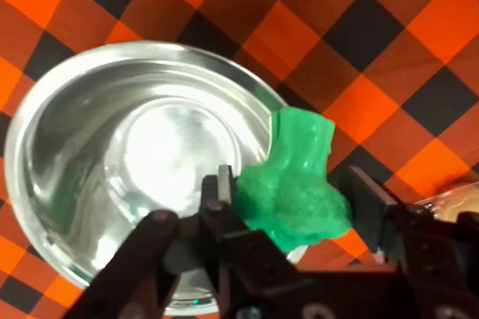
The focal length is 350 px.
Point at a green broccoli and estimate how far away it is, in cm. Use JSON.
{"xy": [293, 195], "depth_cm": 13.7}
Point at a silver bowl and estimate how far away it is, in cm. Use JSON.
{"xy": [54, 161], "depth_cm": 23.4}
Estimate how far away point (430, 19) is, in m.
0.23
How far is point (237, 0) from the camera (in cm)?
23.8
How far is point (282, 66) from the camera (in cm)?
25.3
